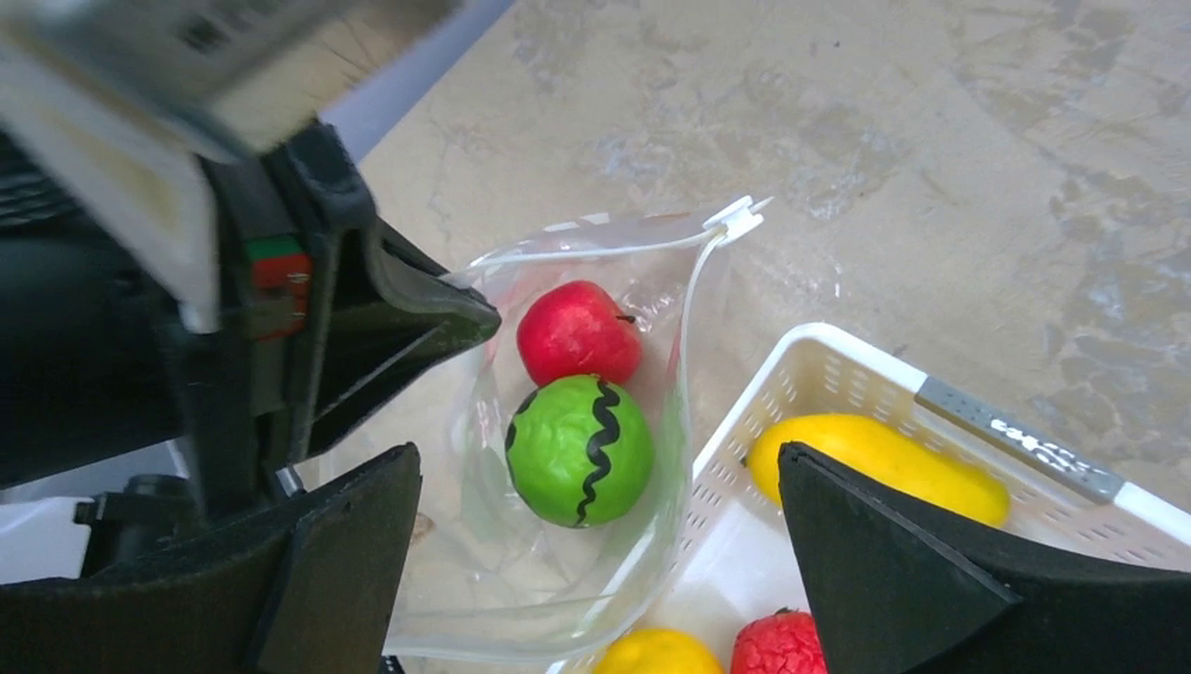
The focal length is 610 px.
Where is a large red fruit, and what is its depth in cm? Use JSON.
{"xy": [576, 333], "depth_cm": 35.1}
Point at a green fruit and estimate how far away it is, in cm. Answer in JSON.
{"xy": [576, 441], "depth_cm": 30.8}
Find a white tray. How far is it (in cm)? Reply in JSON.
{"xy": [1084, 511], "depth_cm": 25.7}
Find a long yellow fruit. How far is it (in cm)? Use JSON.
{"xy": [854, 438], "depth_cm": 30.1}
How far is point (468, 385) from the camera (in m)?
0.46
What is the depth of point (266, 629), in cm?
7.9
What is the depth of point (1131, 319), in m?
0.32
